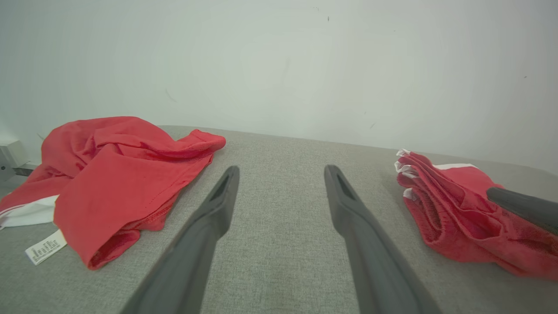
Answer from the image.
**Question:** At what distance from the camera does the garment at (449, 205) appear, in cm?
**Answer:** Approximately 21.9 cm.

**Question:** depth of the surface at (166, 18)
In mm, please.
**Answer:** Close to 501 mm.

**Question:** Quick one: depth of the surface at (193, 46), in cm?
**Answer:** Roughly 53.0 cm from the viewpoint.

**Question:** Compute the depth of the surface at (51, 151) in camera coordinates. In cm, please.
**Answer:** Roughly 25.3 cm from the viewpoint.

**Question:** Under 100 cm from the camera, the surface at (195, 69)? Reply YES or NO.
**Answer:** YES.

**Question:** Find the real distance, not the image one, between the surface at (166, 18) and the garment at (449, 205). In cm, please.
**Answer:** Somewhere around 67.8 cm.

